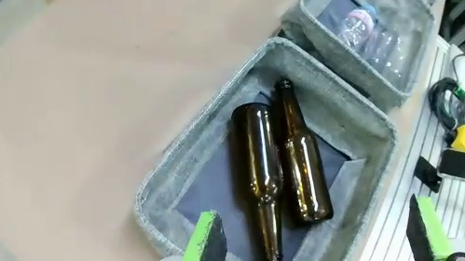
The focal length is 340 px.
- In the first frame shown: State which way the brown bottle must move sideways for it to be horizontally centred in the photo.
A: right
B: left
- B
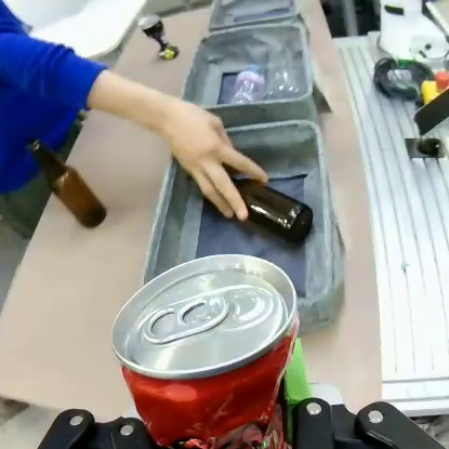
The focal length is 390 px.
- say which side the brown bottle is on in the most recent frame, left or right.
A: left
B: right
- A
